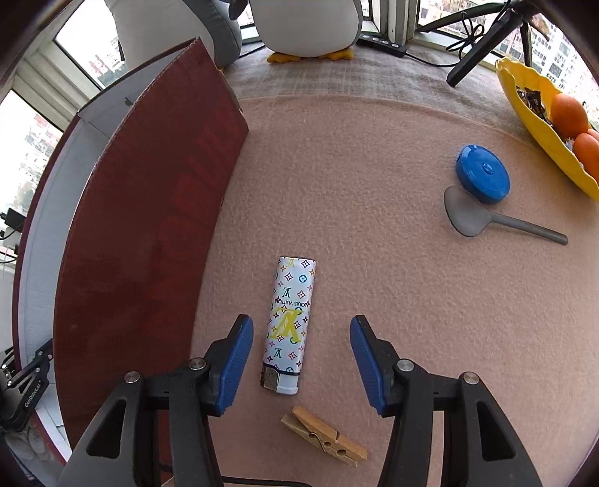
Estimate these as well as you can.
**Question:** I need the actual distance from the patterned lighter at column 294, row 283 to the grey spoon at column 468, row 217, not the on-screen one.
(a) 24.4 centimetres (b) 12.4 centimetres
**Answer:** (b) 12.4 centimetres

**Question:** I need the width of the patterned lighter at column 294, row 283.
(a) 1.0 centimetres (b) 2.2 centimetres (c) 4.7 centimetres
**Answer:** (b) 2.2 centimetres

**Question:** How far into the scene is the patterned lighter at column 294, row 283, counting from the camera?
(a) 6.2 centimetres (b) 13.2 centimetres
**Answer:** (b) 13.2 centimetres

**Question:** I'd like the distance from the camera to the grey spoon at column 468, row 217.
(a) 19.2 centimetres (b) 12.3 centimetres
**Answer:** (b) 12.3 centimetres

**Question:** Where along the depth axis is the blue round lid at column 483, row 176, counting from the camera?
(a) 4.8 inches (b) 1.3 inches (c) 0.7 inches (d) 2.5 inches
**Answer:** (a) 4.8 inches

